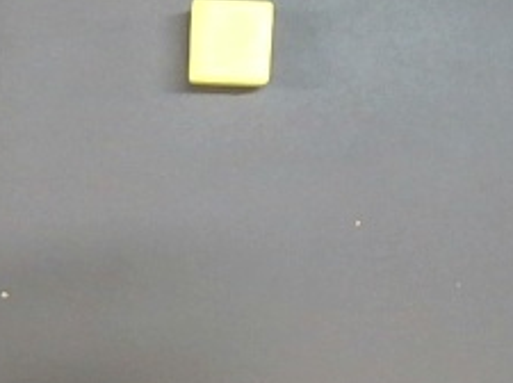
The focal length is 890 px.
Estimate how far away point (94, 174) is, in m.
0.592
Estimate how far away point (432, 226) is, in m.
0.594
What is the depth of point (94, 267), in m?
0.602
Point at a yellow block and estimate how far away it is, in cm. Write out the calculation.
Location: (229, 44)
Endpoints: (188, 42), (273, 45)
Size in pixels = √((273 - 188)² + (45 - 42)²) = 85 px
True size ≈ 5.1 cm
Distance from the camera = focal length · true size / size in pixels = 890 · 5.1 / 85 = 53.4 cm
